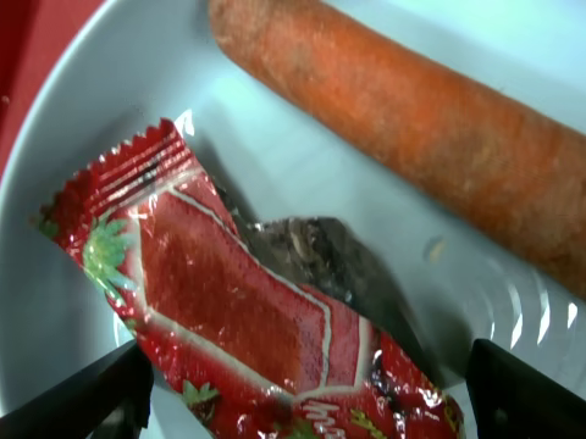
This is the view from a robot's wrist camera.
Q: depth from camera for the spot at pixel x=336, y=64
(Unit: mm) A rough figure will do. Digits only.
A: 67
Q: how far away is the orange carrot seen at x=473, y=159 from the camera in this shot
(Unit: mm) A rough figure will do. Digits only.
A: 64
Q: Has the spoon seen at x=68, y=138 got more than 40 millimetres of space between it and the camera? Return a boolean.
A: Not in this picture
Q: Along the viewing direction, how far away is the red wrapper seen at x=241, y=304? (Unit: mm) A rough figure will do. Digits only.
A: 79
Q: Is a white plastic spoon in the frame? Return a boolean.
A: False
